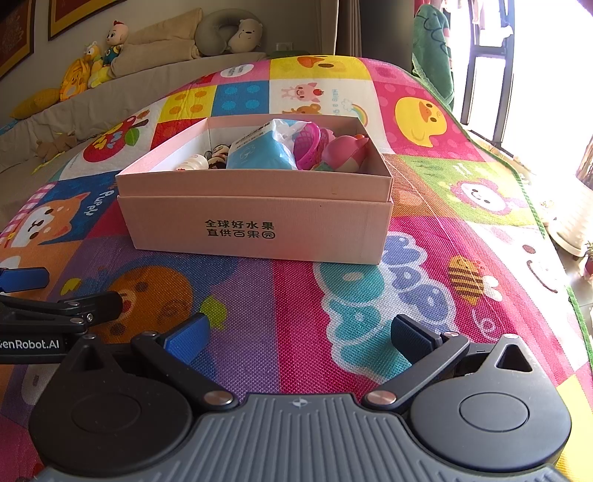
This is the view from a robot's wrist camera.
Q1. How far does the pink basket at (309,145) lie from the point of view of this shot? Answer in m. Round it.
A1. Roughly 0.28 metres.

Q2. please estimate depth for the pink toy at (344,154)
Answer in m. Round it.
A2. Roughly 0.23 metres from the viewpoint.

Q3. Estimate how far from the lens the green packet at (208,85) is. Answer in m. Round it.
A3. This image doesn't seem to have a green packet in it.

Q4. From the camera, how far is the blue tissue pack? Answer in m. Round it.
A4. The blue tissue pack sits about 0.24 metres away.

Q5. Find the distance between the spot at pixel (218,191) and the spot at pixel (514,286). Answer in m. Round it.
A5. My estimate is 0.24 metres.

